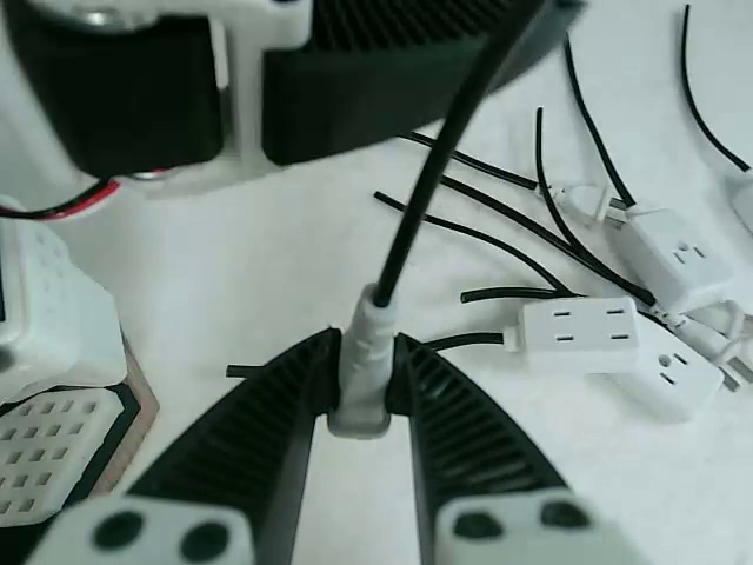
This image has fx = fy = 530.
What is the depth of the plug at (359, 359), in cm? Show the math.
Physical size: about 1.2 cm
Opposite edges: (340, 357), (392, 365)
Size in pixels = sqrt((392 - 340)^2 + (365 - 357)^2) = 53 px
Distance from the camera = focal length * physical size / size in pixels = 530 * 1.2 / 53 = 12.0 cm
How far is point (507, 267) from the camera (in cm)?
27.3
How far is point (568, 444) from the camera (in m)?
0.24
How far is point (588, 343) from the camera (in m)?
0.23
